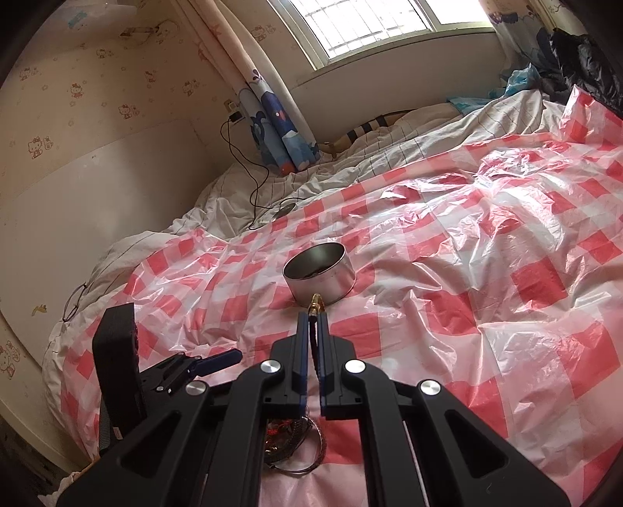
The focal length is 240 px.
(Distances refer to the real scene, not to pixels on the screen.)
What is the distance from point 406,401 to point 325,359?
0.035 metres

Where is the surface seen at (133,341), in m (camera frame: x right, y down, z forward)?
(-0.095, 0.042, 0.096)

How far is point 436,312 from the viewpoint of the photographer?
210 millimetres

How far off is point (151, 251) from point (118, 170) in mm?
561

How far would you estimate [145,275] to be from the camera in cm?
47.2

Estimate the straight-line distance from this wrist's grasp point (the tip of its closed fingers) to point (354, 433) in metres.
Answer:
0.104

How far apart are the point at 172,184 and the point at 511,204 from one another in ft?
4.050

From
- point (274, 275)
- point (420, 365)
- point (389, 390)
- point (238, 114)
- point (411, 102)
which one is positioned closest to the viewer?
point (389, 390)

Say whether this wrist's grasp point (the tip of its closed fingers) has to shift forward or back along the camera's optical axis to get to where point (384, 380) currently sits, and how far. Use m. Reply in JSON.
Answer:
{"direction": "back", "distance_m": 0.059}

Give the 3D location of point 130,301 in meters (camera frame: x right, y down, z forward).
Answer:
(-0.392, 0.086, 0.399)

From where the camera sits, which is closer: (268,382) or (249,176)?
(268,382)

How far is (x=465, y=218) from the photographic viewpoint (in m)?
0.295

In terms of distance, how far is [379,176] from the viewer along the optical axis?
53.3 centimetres

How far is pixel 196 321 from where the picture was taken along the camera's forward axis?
1.448ft

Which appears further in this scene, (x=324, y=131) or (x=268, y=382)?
(x=324, y=131)

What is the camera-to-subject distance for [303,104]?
960mm

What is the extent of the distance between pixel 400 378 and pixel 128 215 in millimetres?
1030

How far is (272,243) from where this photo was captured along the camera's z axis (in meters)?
0.569

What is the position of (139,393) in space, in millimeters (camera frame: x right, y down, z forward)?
(-100, 76, 95)

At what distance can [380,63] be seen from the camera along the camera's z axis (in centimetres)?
77.8

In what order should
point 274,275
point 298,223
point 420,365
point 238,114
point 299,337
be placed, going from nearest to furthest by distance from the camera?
point 299,337
point 420,365
point 274,275
point 298,223
point 238,114

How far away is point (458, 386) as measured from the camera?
0.437 feet

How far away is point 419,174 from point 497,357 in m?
0.440

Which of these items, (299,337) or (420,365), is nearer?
(299,337)

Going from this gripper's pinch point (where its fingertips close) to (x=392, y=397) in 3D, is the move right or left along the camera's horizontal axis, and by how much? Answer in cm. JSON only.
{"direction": "right", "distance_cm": 2.3}

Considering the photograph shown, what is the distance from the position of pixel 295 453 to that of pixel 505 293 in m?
0.254

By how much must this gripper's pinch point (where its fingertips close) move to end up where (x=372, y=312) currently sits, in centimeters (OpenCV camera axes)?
(6.6, 2.1, 13.2)
